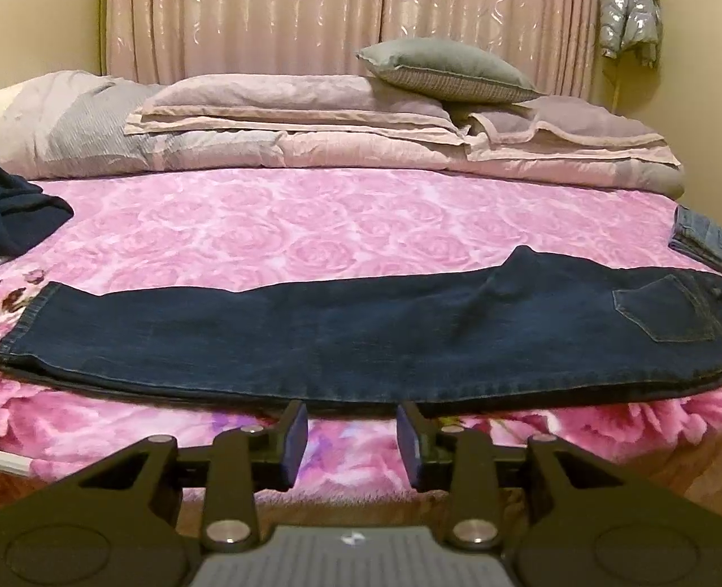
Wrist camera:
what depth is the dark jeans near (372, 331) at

Roughly 37.2cm.

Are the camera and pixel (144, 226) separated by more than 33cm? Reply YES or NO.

YES.

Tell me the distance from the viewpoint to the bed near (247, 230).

Roughly 58.1cm.

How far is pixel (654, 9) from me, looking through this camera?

Roughly 139.2cm.

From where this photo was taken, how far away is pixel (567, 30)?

Roughly 171.3cm.

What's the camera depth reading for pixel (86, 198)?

Roughly 69.5cm.

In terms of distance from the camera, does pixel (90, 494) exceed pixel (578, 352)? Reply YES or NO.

NO.

